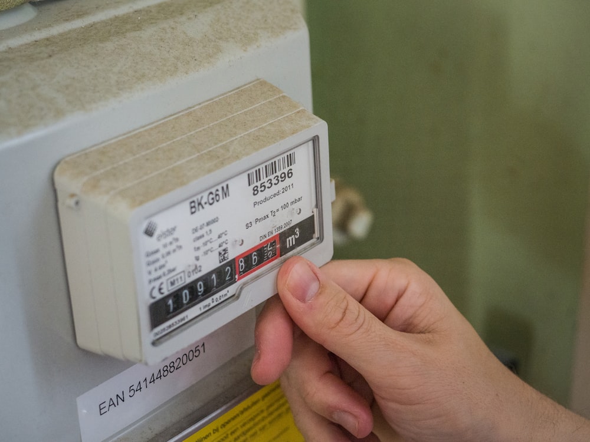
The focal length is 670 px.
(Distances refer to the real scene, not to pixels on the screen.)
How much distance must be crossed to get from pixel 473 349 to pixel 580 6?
1.01ft

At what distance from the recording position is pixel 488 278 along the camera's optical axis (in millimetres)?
749

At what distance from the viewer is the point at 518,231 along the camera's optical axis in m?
0.70

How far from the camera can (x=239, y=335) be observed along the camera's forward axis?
0.52 m

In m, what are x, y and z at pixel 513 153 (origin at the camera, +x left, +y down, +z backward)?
(-0.22, -0.07, -0.67)

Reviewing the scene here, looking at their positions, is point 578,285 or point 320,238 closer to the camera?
point 320,238

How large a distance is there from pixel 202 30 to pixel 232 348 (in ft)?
0.77

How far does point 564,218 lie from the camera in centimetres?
66

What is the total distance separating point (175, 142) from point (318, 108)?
456mm

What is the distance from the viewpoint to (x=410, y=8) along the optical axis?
684 millimetres

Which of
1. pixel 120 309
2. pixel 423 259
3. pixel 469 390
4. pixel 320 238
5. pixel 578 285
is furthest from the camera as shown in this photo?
pixel 423 259

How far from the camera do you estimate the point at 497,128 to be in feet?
2.20

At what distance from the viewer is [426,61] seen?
2.28 ft

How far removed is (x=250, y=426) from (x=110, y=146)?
0.27 m

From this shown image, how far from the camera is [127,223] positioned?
33 centimetres

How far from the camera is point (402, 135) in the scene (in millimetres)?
750

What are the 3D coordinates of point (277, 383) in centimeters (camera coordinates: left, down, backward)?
(1, 14, -57)

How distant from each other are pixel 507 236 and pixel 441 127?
13 cm

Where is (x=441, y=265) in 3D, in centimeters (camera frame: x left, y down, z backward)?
(-17, 5, -78)

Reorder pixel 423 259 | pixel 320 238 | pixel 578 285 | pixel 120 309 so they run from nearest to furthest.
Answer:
pixel 120 309 < pixel 320 238 < pixel 578 285 < pixel 423 259

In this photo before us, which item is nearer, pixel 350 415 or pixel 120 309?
pixel 120 309

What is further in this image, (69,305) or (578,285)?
(578,285)

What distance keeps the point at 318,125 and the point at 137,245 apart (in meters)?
0.14
